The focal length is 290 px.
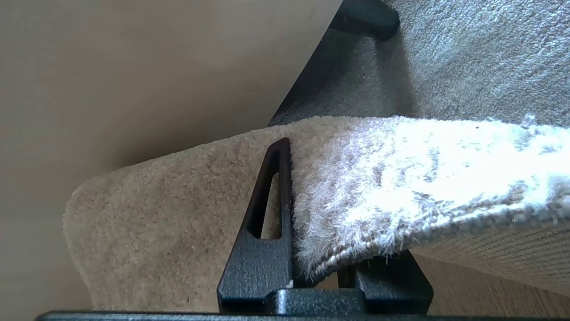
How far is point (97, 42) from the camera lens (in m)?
0.14

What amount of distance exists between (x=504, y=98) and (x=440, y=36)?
8.8 centimetres

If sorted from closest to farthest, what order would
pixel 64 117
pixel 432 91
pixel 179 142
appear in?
pixel 64 117 → pixel 179 142 → pixel 432 91

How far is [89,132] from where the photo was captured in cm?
17.4

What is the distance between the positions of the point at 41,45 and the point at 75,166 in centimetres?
8.8

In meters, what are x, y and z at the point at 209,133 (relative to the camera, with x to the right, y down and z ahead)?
(-0.063, -0.022, 0.230)

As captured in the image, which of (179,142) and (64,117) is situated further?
(179,142)

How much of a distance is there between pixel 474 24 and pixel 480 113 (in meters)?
0.08

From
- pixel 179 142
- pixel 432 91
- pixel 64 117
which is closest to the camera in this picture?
pixel 64 117

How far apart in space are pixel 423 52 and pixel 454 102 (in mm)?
62

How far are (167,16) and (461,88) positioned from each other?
0.28m

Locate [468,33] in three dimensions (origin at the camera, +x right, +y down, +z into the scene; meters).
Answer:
(0.174, -0.124, 0.272)

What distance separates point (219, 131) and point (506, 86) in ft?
0.86

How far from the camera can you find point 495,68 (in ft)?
0.86

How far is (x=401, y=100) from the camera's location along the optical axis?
1.087 ft

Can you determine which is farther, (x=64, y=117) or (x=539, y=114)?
(x=539, y=114)

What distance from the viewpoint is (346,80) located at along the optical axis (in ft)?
1.22

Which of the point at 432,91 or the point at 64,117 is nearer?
the point at 64,117

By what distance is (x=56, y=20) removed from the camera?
0.398ft

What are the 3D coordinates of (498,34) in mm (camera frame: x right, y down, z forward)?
(191, -115, 255)

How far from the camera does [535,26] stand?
237 millimetres

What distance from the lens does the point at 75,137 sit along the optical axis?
172 millimetres

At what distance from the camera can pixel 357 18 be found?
0.28 m
